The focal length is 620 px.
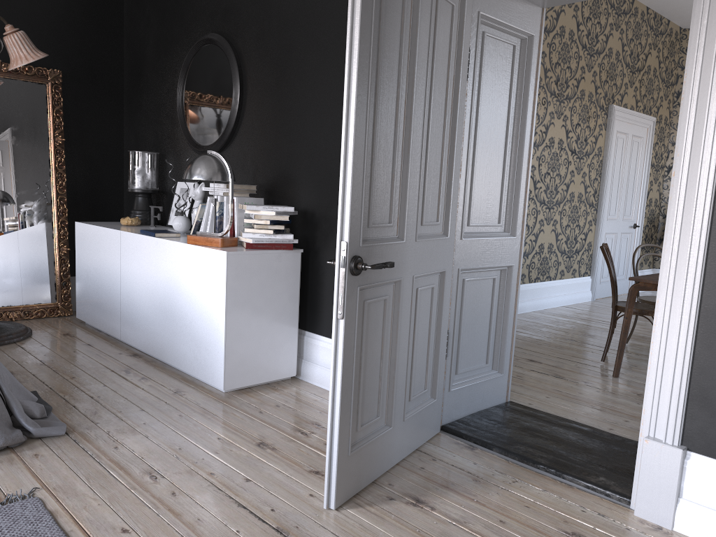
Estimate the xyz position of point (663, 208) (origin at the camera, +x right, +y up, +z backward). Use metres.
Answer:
(4.69, 1.12, -9.52)

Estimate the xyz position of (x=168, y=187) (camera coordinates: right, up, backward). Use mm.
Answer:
(-1656, 816, -5429)

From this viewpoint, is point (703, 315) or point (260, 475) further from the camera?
point (260, 475)

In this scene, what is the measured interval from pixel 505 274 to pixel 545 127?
3.82 metres

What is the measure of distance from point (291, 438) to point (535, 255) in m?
4.76

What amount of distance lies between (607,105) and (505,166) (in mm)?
5129

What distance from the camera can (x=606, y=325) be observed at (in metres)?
6.61

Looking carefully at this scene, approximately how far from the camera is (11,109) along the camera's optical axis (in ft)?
17.3

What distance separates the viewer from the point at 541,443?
3222 mm

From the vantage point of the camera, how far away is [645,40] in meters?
8.34

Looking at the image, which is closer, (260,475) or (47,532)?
(47,532)

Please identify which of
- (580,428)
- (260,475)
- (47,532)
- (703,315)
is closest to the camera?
(47,532)

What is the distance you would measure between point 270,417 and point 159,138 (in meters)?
3.16

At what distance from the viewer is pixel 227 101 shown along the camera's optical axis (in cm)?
462

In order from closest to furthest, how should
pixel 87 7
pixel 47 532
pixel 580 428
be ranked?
1. pixel 47 532
2. pixel 580 428
3. pixel 87 7

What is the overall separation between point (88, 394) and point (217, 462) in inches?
48.9

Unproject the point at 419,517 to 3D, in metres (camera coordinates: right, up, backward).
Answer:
(0.24, -0.95, -2.47)

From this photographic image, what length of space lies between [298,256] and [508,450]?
175cm

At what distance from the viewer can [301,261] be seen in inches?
158

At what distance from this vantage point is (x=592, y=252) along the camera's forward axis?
26.7 feet

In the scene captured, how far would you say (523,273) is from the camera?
703 cm

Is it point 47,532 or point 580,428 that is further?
point 580,428

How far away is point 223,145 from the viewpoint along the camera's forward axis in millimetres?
4696
